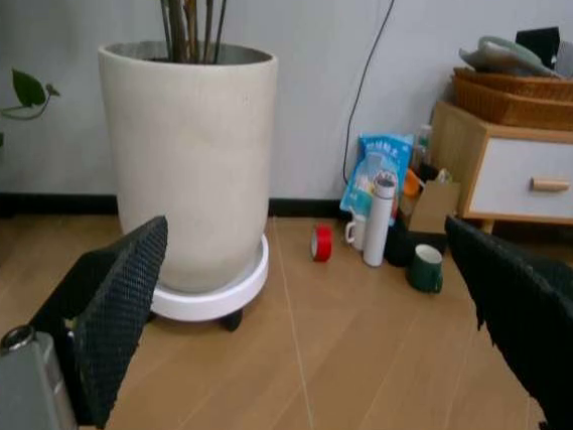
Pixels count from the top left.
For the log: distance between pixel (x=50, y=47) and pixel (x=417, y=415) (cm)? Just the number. 132.7
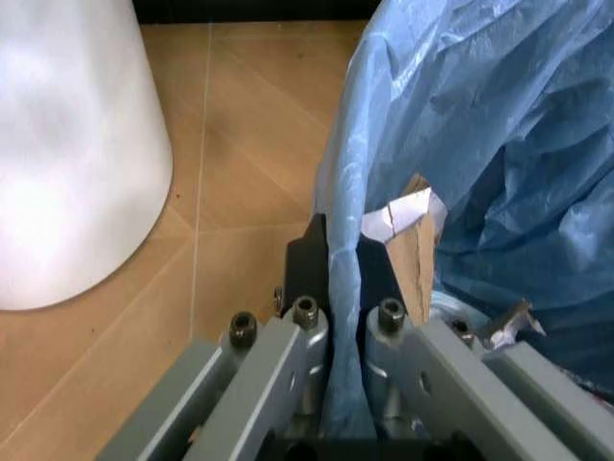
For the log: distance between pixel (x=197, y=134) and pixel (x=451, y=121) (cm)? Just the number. 49.5
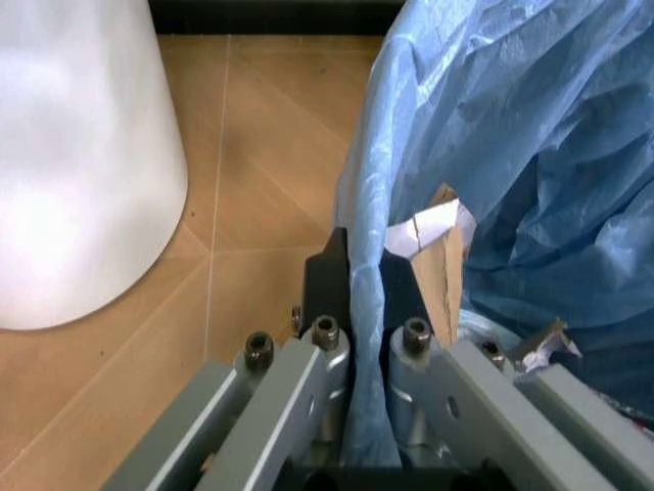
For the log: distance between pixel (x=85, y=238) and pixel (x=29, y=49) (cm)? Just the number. 17.0
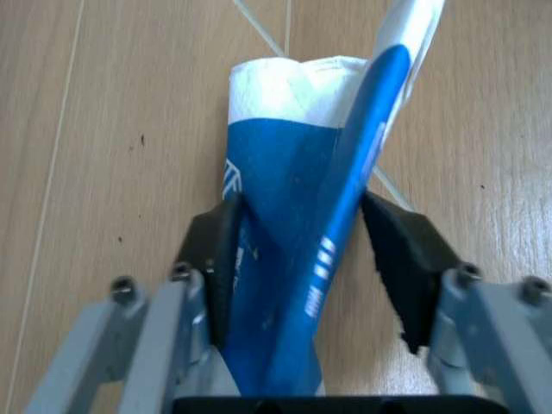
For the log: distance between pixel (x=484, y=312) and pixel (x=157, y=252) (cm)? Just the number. 15.7
